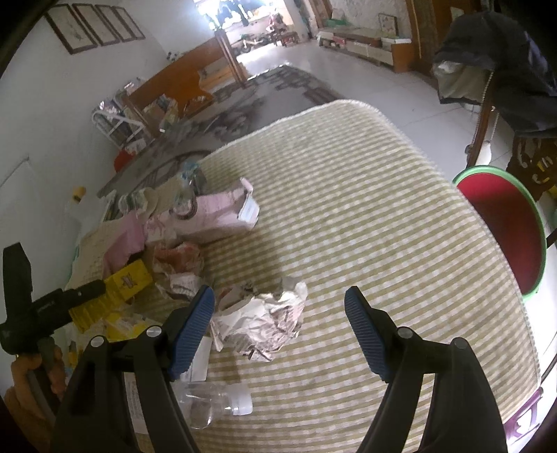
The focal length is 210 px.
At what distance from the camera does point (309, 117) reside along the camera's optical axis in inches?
12.38

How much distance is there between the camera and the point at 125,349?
0.060 m

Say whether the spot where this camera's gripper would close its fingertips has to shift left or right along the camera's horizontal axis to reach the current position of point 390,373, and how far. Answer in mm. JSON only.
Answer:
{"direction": "right", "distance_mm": 37}

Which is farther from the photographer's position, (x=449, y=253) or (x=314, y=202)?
(x=314, y=202)

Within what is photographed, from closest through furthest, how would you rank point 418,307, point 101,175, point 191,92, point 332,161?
1. point 418,307
2. point 332,161
3. point 191,92
4. point 101,175

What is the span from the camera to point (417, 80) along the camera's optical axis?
140.5 cm

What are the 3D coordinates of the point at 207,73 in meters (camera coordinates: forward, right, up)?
(0.527, -0.236, 0.527)

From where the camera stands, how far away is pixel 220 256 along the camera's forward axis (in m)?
0.246

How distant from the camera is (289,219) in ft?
0.773

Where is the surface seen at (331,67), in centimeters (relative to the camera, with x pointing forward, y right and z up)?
(200.9, 65.9, 208.6)

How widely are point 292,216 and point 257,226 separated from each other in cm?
4.2

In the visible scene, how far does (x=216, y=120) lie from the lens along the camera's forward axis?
17.66 inches

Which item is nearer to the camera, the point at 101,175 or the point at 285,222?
the point at 285,222

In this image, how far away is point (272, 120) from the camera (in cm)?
35.1

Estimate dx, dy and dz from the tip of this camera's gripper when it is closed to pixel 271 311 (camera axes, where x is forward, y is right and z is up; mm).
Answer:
(12, -6, -16)

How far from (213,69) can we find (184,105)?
16.0cm

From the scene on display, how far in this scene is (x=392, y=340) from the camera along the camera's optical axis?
0.223 feet

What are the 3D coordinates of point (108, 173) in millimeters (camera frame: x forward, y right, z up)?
(778, -843, 301)

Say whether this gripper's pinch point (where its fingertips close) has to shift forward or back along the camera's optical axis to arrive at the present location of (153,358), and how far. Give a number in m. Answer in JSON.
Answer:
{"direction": "back", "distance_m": 0.072}

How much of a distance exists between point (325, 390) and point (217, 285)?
0.157 m

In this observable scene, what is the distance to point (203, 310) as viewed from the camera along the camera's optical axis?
0.320ft

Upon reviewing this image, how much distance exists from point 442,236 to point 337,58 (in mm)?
3206

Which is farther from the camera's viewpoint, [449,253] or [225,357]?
[225,357]

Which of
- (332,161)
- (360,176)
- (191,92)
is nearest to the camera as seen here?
(360,176)

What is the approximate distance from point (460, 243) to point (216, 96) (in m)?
0.710

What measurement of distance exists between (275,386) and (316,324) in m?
0.070

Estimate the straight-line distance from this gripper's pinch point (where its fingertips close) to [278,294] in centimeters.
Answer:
1.6
